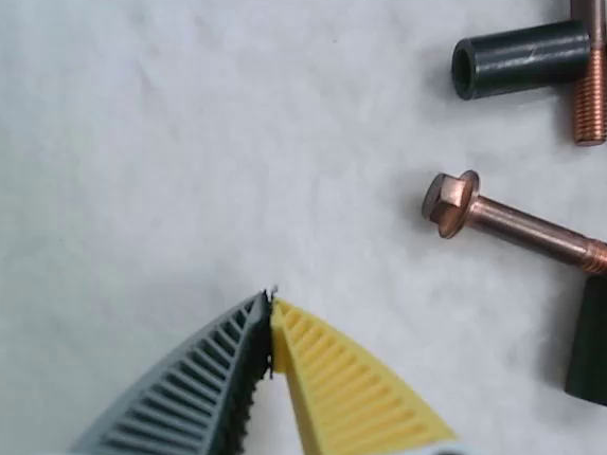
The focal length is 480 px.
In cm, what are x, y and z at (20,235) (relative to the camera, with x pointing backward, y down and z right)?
(-16.9, 0.3, -10.0)

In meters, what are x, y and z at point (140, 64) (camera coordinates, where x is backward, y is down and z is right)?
(-0.177, -0.060, -0.060)

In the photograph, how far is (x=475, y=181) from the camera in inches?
5.94

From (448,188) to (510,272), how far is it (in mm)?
37

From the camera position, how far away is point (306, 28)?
0.18 m

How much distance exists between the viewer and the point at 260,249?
0.16m

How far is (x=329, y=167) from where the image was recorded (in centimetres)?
16.7

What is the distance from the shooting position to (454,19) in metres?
0.17

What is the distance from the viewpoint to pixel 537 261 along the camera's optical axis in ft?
0.52

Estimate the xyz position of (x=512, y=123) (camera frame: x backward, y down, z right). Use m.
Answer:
(-0.165, -0.036, 0.072)

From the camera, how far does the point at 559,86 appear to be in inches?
6.63

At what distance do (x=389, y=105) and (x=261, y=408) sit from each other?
0.370ft

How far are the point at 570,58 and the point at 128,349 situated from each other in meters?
0.17

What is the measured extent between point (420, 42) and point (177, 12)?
90mm

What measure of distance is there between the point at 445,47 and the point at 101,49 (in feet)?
0.41

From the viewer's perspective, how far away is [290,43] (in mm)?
175

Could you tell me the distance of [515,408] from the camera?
6.01 inches

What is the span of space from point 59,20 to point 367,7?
4.52 inches
